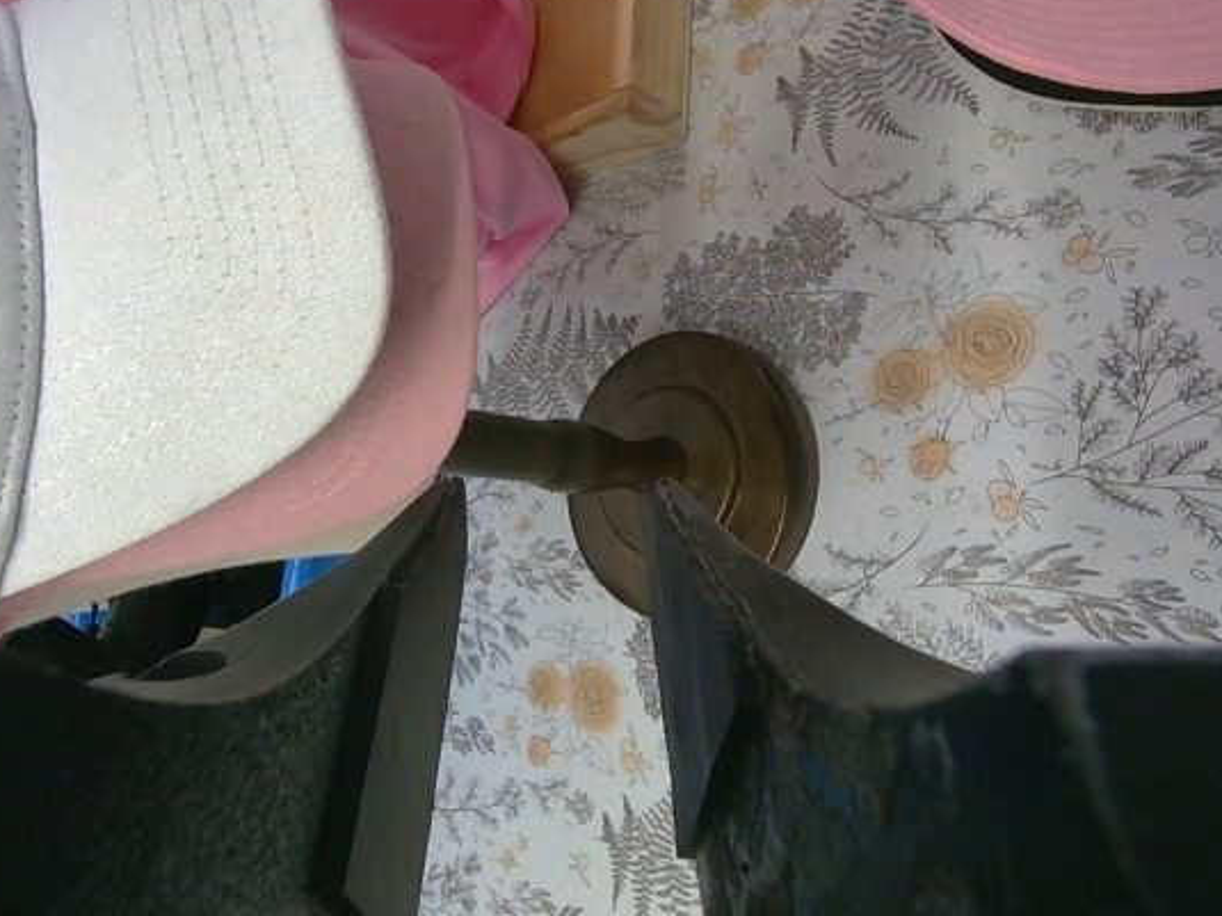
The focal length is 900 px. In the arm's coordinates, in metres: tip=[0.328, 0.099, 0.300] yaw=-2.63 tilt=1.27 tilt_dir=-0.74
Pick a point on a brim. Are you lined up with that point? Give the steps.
Brim: at (218, 266)
Where the gripper would land if lowered vertically: (1093, 560)
Gap right in the picture ≈ -0.059 m
Gap up in the picture ≈ 0.047 m
Picture right, in the arm's axes = (cos(yaw), sin(yaw)) = (cos(-2.63), sin(-2.63)) = (-0.872, -0.490)
Picture up, in the arm's axes = (-sin(yaw), cos(yaw)) = (0.490, -0.872)
Move = gap right · picture right + gap up · picture up = -0.059 · (-0.872, -0.490) + 0.047 · (0.490, -0.872) = (0.074, -0.012) m
Goal = tip + move = (0.328, 0.099) + (0.074, -0.012) = (0.402, 0.087) m
Distance to move = √(0.074² + (-0.012)²) = 0.075 m
Lined up (within 0.02 m)? 0.075 ≥ 0.02, so no
